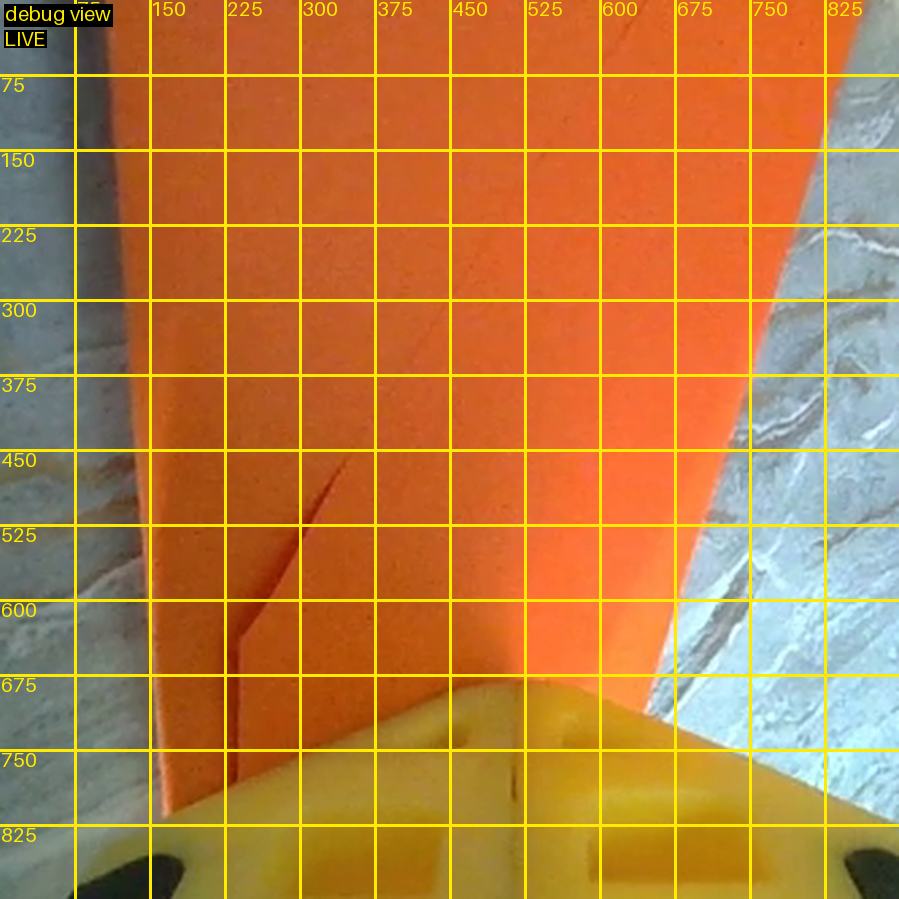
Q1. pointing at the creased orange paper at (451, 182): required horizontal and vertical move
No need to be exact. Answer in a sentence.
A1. Aligning the claw with the creased orange paper at (451, 182) in the gripper's own frame takes 0.00 meters to the left and 0.05 meters up.

